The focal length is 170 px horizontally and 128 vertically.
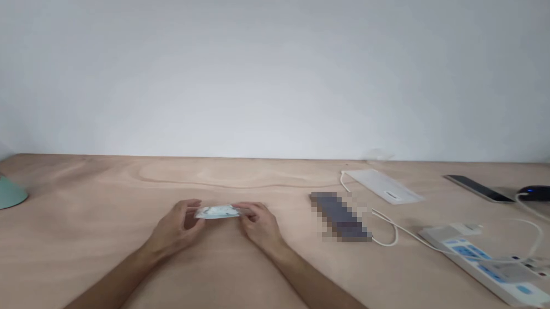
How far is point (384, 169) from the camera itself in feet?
2.709

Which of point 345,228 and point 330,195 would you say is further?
point 330,195

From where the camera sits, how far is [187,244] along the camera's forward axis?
26.2 cm

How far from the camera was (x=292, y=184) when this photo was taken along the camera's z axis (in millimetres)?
575

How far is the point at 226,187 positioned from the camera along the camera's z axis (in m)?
0.478

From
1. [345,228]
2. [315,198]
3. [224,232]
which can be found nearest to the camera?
[224,232]

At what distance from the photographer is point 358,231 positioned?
457mm

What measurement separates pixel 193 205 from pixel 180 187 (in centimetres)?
13.4

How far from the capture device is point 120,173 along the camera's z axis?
1.375 feet

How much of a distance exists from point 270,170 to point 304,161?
18.0cm

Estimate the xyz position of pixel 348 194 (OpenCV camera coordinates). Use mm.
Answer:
(208, 160, 578)

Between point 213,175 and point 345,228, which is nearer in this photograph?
point 345,228

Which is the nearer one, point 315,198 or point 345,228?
point 345,228

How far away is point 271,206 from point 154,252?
0.978ft

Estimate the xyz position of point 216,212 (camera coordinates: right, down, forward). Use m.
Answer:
(-0.127, 0.171, 0.356)

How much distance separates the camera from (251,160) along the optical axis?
0.648 m

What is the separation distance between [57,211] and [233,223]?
38.5 cm

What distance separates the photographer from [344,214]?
0.475 meters

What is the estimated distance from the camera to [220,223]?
14.21 inches

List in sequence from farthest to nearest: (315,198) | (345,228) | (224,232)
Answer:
(315,198) > (345,228) > (224,232)

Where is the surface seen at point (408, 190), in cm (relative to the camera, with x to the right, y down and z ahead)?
(42.8, 16.5, 70.0)

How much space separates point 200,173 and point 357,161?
2.182ft

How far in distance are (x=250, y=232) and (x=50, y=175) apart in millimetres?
568
